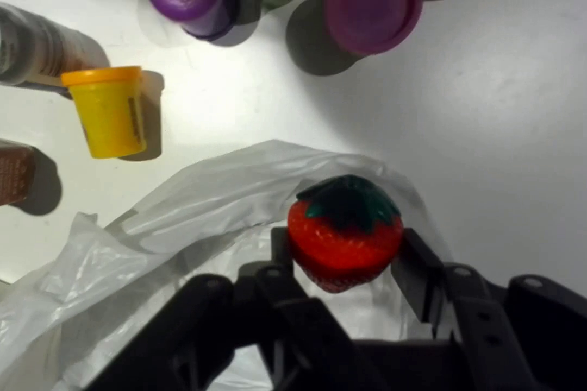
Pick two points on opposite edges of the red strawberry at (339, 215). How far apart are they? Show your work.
Real size: about 4.6 cm
Edges: (326, 179), (364, 283)
Size in pixels = sqrt((364 - 326)^2 + (283 - 179)^2) = 111 px
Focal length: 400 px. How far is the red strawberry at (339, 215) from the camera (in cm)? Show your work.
Depth = focal length * real size / size in pixels = 400 * 4.6 / 111 = 16.6 cm
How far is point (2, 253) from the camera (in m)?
0.329
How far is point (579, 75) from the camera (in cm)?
25.3
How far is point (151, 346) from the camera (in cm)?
9.2
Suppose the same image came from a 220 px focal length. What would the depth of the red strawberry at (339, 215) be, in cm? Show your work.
Depth = focal length * real size / size in pixels = 220 * 4.6 / 111 = 9.1 cm
